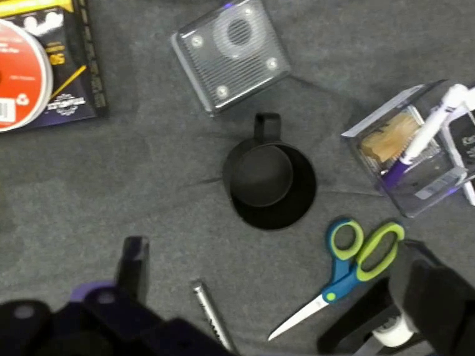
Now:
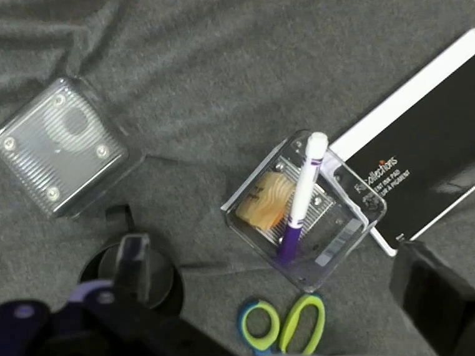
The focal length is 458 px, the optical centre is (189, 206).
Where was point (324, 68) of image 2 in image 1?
[467, 27]
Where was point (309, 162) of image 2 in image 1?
[444, 108]
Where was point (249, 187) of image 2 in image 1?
[377, 120]
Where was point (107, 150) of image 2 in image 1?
[276, 64]
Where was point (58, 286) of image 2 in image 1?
[187, 173]
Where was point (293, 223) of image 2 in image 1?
[405, 159]
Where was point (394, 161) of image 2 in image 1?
out of view
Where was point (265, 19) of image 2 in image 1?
out of view
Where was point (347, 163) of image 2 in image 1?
[462, 118]
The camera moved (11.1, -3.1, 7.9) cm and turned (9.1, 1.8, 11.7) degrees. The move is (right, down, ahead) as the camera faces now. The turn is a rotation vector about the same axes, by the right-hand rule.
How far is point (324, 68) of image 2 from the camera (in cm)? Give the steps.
In image 1: (467, 27)
Lens distortion: small
Corrected for the turn = (467, 27) rotated by (-9.1, -1.8, -11.7) degrees = (402, 62)
Shift in x = 402 - 324 = 78 px
Pixels from centre = 402 - 189 = 213 px
Depth = (focal length * move right - pixels from centre * move ahead) / shift = (458 * 11.1 - 213 * 7.9) / 78 = (5083.8 - 1682.7) / 78 = 3401.1 / 78 = 43.6 cm
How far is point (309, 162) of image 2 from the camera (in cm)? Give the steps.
In image 1: (444, 108)
Lens distortion: small
Corrected for the turn = (444, 108) rotated by (-9.1, -1.8, -11.7) degrees = (402, 137)
Shift in x = 402 - 309 = 93 px
Pixels from centre = 402 - 189 = 213 px
Depth = (focal length * move right - pixels from centre * move ahead) / shift = (458 * 11.1 - 213 * 7.9) / 93 = (5083.8 - 1682.7) / 93 = 3401.1 / 93 = 36.6 cm
